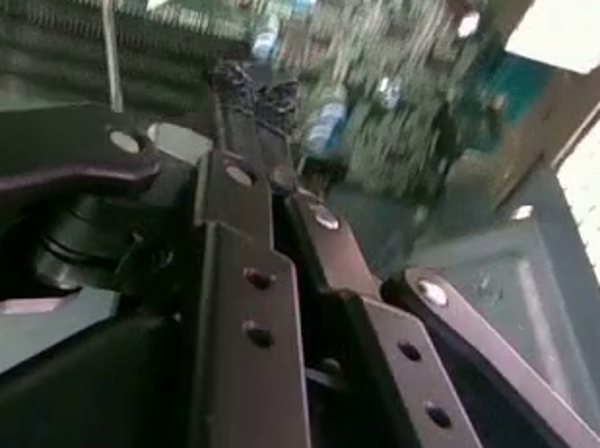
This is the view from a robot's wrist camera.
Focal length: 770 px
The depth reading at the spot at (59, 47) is 8.4 inches.
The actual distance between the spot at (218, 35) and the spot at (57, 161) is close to 5.0 inches.
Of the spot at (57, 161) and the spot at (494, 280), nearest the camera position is the spot at (57, 161).
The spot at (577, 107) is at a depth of 8.0 inches.
